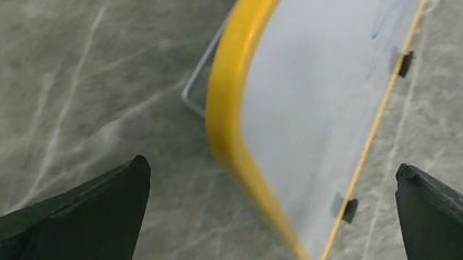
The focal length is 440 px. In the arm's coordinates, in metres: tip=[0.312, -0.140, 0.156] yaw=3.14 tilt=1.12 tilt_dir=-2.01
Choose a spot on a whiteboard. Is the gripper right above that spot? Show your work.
Whiteboard: pixel (332, 42)
Spot straight below the gripper: (270, 172)
Gap right in the picture ≈ 0.012 m
Gap up in the picture ≈ 0.044 m
Picture right, in the arm's axes = (cos(yaw), sin(yaw)) = (cos(3.14), sin(3.14)) = (-1.000, 0.002)
Picture up, in the arm's axes = (-sin(yaw), cos(yaw)) = (-0.002, -1.000)
Move = gap right × picture right + gap up × picture up = 0.012 × (-1.000, 0.002) + 0.044 × (-0.002, -1.000) = (-0.012, -0.044) m
New position = tip + move = (0.312, -0.140) + (-0.012, -0.044) = (0.300, -0.184) m
Distance to move = √((-0.012)² + (-0.044)²) = 0.046 m
Lined up (within 0.02 m)? 0.046 ≥ 0.02, so no
